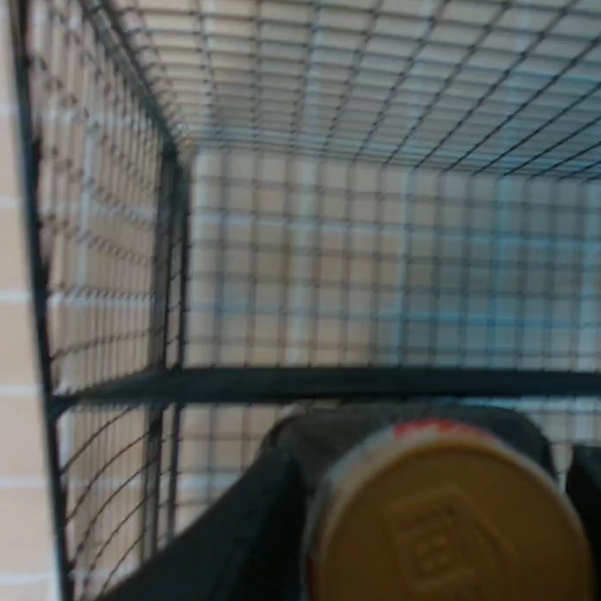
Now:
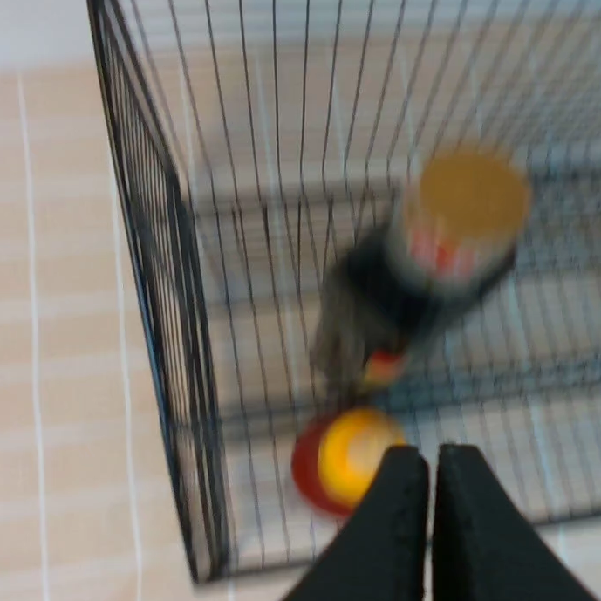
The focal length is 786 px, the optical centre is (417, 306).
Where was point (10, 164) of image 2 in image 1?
out of view
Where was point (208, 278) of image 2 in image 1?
[200, 276]
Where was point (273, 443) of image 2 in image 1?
hidden
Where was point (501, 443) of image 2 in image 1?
hidden
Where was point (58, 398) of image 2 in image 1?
out of view
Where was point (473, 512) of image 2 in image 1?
on the gripper
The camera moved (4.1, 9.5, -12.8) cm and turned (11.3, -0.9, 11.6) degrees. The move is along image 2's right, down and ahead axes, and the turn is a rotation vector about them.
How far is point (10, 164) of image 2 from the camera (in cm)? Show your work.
Match in image 1: out of view, so can't triangulate
Depth by eye ≈ 49.4 cm
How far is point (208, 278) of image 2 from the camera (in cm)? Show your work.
Match in image 1: (200, 276)
Lens distortion: small
With the camera's turn undone = (200, 276) rotated by (-11.3, 0.9, -11.6) degrees = (224, 475)
Parallax in y = 475 - 278 = 197 px
Pixels from centre = 475 - 306 = 169 px
Depth = (focal length * move down - pixels from centre * move ahead) / parallax = (786 * 9.5 - 169 * (-12.8)) / 197 = (7467 - (-2163.2)) / 197 = 9630.2 / 197 = 48.9 cm
